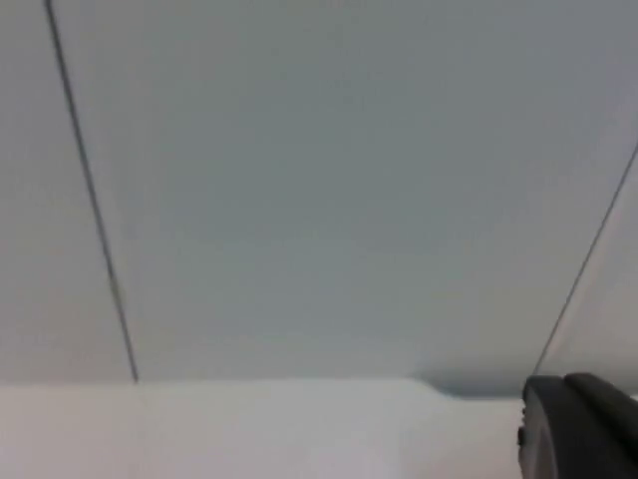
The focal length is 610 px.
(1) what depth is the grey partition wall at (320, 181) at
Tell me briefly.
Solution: Estimated at 45.0 cm.
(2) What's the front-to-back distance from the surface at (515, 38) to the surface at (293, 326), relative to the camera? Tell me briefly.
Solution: The surface at (293, 326) is 17.5 cm farther back.
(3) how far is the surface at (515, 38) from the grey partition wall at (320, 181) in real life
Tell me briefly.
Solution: I'd say 16.0 cm.
